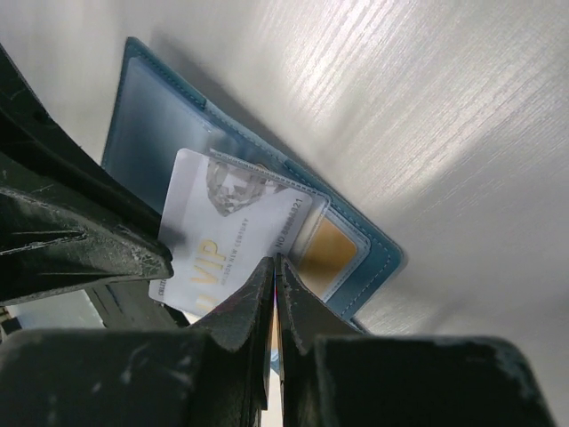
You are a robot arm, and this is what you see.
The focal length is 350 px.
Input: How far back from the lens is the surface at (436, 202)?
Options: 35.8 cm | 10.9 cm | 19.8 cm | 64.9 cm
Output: 10.9 cm
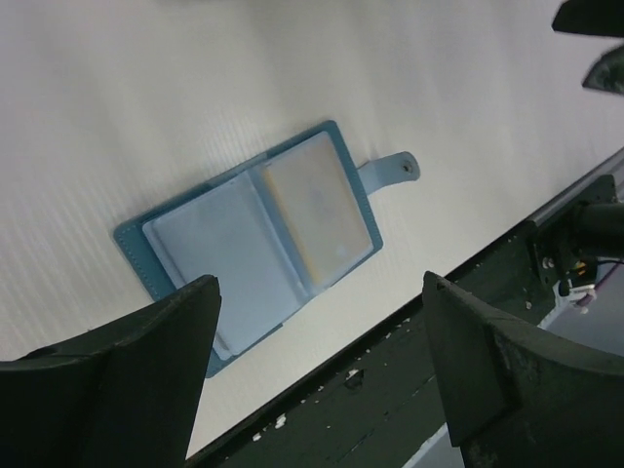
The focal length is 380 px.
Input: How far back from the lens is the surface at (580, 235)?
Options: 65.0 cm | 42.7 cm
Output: 42.7 cm
